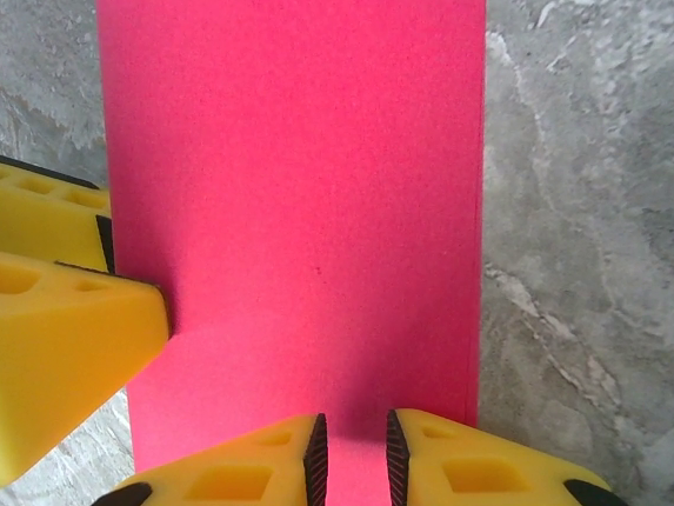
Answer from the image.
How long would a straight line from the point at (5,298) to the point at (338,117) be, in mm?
66 mm
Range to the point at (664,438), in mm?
66 mm
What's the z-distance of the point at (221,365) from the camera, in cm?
10.6 cm
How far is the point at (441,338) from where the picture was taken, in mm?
84 mm
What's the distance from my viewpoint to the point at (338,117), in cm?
8.7 cm
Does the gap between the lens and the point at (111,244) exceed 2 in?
yes
